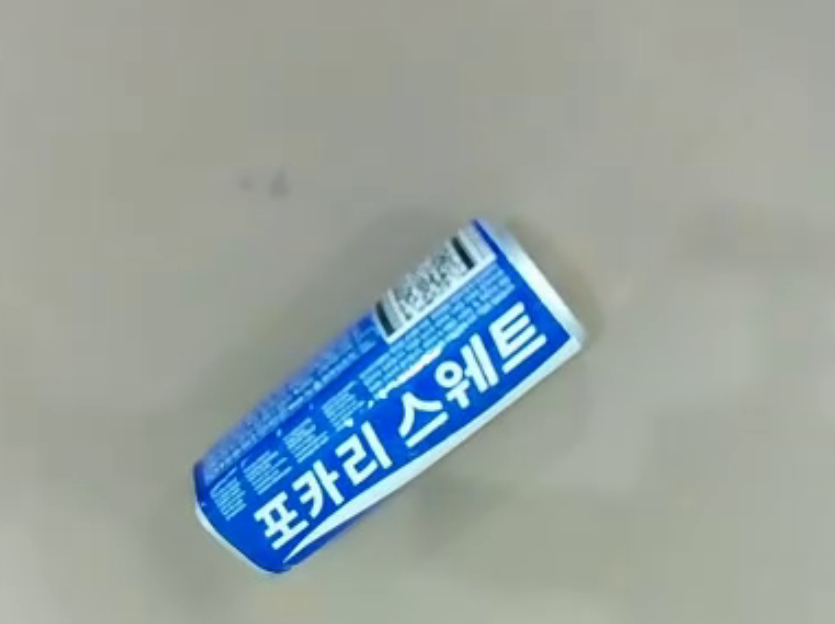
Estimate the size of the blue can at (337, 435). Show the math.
Real size ≈ 13.2 cm
Edge pixels: (215, 533), (541, 273)
Size in the image = √((541 − 215)² + (533 − 273)²) = 417 px
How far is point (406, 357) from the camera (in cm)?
23.7
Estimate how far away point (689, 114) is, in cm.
24.1
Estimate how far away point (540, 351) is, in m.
0.228
